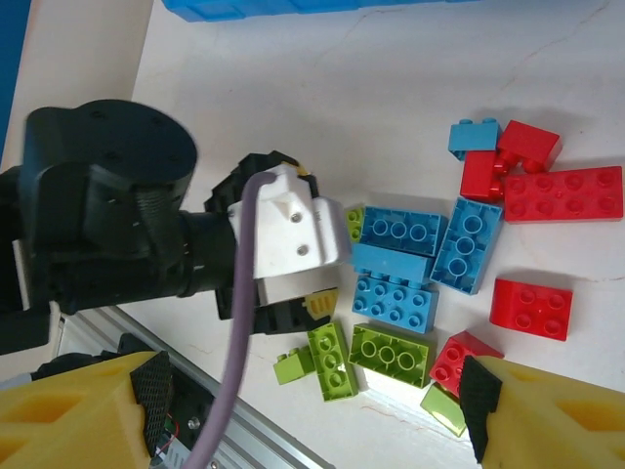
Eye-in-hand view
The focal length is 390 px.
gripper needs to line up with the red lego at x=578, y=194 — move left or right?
right
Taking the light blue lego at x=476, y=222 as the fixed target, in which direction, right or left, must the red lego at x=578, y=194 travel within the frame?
left
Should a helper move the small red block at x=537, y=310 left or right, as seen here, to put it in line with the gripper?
left
